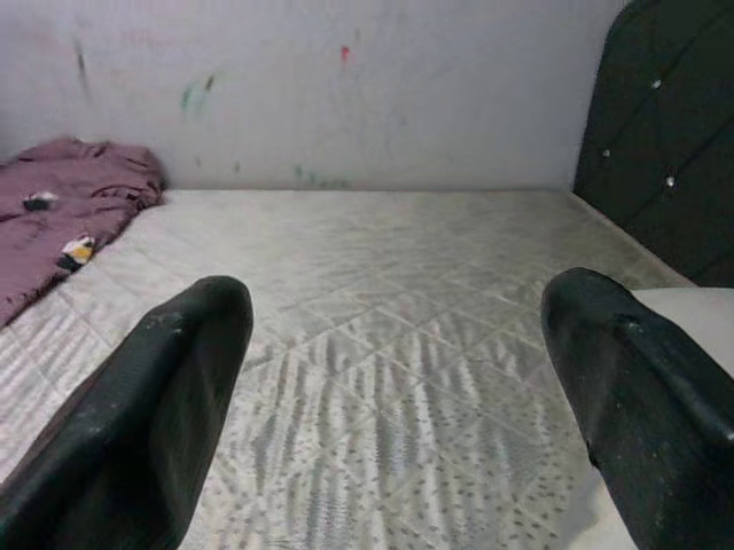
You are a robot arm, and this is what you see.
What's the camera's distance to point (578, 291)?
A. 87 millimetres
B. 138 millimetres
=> A
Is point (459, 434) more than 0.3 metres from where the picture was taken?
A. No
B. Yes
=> B
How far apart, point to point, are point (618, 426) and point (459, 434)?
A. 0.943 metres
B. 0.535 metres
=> B
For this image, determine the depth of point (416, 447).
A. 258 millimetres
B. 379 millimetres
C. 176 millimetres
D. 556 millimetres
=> D
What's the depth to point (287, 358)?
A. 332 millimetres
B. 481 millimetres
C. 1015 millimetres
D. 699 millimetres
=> D
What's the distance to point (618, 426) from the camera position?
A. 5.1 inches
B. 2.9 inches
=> B
